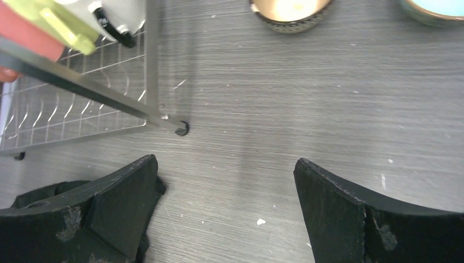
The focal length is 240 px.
**Question:** Is the mug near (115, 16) in the direction the gripper goes when it moves right in the camera image?
(1) yes (2) no
**Answer:** (2) no

**Question:** Imagine wiping the image blank with a sideways stroke beginning at the left border. Does the mug vanish ahead of the centre point?
(1) no (2) yes
**Answer:** (2) yes

